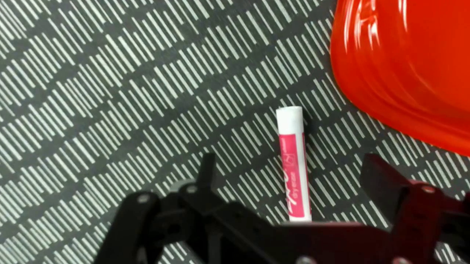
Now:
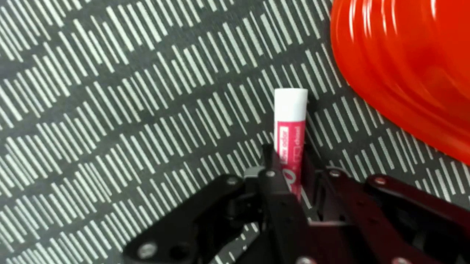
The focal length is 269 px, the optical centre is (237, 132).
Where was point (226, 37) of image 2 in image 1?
[249, 77]
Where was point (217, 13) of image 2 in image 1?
[239, 60]
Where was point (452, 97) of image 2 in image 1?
[436, 103]
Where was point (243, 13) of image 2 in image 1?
[260, 58]
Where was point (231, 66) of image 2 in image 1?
[255, 99]
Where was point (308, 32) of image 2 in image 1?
[314, 65]
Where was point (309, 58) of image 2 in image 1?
[317, 85]
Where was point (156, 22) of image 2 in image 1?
[193, 73]
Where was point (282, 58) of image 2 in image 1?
[295, 87]
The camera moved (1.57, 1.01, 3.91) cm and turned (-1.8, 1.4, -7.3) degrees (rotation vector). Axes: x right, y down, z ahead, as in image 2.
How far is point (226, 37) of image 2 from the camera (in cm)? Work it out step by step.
In image 1: (249, 77)
Lens distortion: small
Corrected for the turn = (249, 77) rotated by (1.8, -1.4, 7.3) degrees = (250, 70)
Disparity in y = 70 − 37 = 33 px
Pixels from centre = 70 − 132 = -62 px
Depth = (focal length × move down − pixels from centre × move ahead) ÷ disparity = (269 × 1.01 − (-62) × 3.91) ÷ 33 = (271.69 − (-242.42)) ÷ 33 = 514.11 ÷ 33 = 15.6 cm
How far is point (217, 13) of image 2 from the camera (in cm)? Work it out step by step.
In image 1: (239, 60)
Lens distortion: small
Corrected for the turn = (239, 60) rotated by (1.8, -1.4, 7.3) degrees = (242, 51)
Disparity in y = 51 − 13 = 38 px
Pixels from centre = 51 − 132 = -81 px
Depth = (focal length × move down − pixels from centre × move ahead) ÷ disparity = (269 × 1.01 − (-81) × 3.91) ÷ 38 = (271.69 − (-316.71)) ÷ 38 = 588.4 ÷ 38 = 15.5 cm
